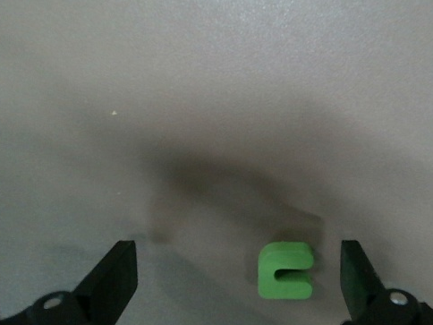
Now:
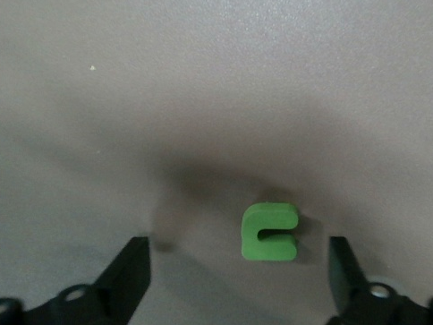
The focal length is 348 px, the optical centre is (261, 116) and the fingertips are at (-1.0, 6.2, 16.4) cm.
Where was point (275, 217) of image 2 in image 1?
[291, 257]
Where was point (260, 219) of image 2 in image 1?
[276, 260]
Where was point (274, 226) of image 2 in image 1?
[290, 267]
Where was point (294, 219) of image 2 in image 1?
[309, 259]
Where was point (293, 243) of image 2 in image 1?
[309, 282]
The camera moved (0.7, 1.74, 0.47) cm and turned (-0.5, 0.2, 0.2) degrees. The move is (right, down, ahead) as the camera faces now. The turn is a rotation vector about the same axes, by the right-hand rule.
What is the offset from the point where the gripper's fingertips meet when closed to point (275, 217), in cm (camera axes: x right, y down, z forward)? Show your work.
Same point in image 1: (291, 257)
Lens distortion: small
Corrected for the turn = (291, 257) rotated by (0.5, -0.2, -0.2) degrees = (290, 253)
Shift in y = 253 - 217 = 36 px
Pixels from centre = 253 - 116 = 137 px
Depth = (focal length × move down - pixels from centre × move ahead) / shift = (348 × 1.74 - 137 × 0.47) / 36 = (605.52 - 64.39) / 36 = 541.13 / 36 = 15.0 cm
Right of the camera = (x - centre x) × depth / focal length = (275 - 261) × 15.0 / 348 = 0.6 cm
Down from the camera = (y - centre y) × depth / focal length = (217 - 116) × 15.0 / 348 = 4.4 cm
Offset = (right, down, depth) - fingertips = (0.6, 4.4, 15.0) - (-1.0, 6.2, 16.4) = (1.6, -1.8, -1.4) cm
If I closed now, would that point be between the fingertips? no
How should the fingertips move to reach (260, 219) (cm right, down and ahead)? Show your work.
Same point in image 1: (276, 260)
Lens distortion: small
Corrected for the turn = (276, 260) rotated by (0.5, -0.2, -0.2) degrees = (275, 256)
Shift in y = 256 - 219 = 37 px
Pixels from centre = 256 - 116 = 140 px
Depth = (focal length × move down - pixels from centre × move ahead) / shift = (348 × 1.74 - 140 × 0.47) / 37 = (605.52 - 65.8) / 37 = 539.72 / 37 = 14.6 cm
Right of the camera = (x - centre x) × depth / focal length = (260 - 261) × 14.6 / 348 = 0.0 cm
Down from the camera = (y - centre y) × depth / focal length = (219 - 116) × 14.6 / 348 = 4.3 cm
Offset = (right, down, depth) - fingertips = (0.0, 4.3, 14.6) - (-1.0, 6.2, 16.4) = (1.0, -1.9, -1.8) cm
If I closed now, would that point be between the fingertips? no
